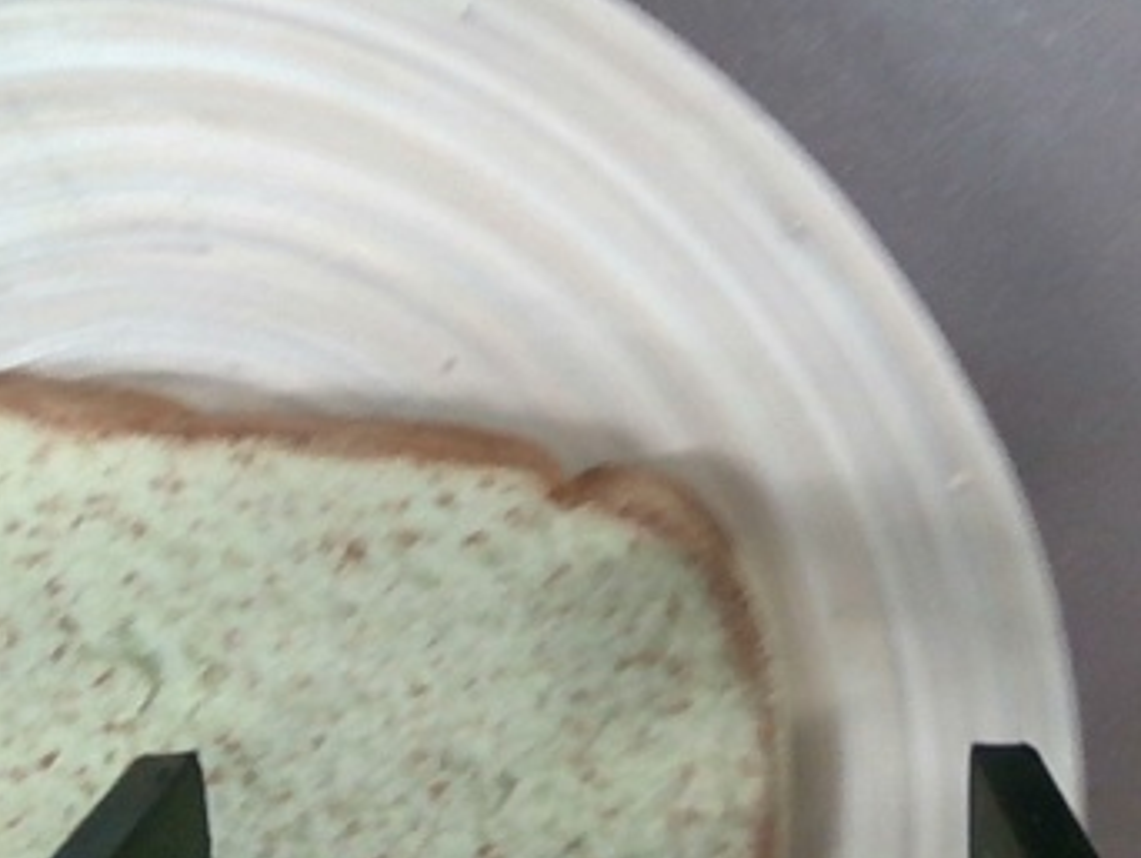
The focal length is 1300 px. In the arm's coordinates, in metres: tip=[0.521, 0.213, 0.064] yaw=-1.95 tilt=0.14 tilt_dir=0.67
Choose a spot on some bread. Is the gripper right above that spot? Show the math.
Bread: pixel (472, 682)
Going straight down, the gripper lands at: (621, 703)
Error right in the image ≈ -0.023 m
Error up in the image ≈ 0.003 m
Image right, in the arm's axes = (cos(yaw), sin(yaw)) = (cos(-1.95), sin(-1.95)) = (-0.370, -0.929)
Image up, in the arm's axes = (-sin(yaw), cos(yaw)) = (0.929, -0.370)
Move = error right × image right + error up × image up = -0.023 × (-0.370, -0.929) + 0.003 × (0.929, -0.370) = (0.011, 0.020) m
New position = tip + move = (0.521, 0.213) + (0.011, 0.020) = (0.532, 0.233) m
Length of the move = √(0.011² + 0.020²) = 0.023 m
Lined up (within 0.02 m)? 0.023 ≥ 0.02, so no
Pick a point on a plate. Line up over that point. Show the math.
Plate: pixel (78, 98)
Going straight down, the gripper lands at: (621, 703)
Error right in the image ≈ -0.085 m
Error up in the image ≈ 0.091 m
Image right, in the arm's axes = (cos(yaw), sin(yaw)) = (cos(-1.95), sin(-1.95)) = (-0.370, -0.929)
Image up, in the arm's axes = (-sin(yaw), cos(yaw)) = (0.929, -0.370)
Move = error right × image right + error up × image up = -0.085 × (-0.370, -0.929) + 0.091 × (0.929, -0.370) = (0.116, 0.045) m
New position = tip + move = (0.521, 0.213) + (0.116, 0.045) = (0.637, 0.258) m
Length of the move = √(0.116² + 0.045²) = 0.124 m
Lined up to begin with (within 0.02 m)? 0.124 ≥ 0.02, so no
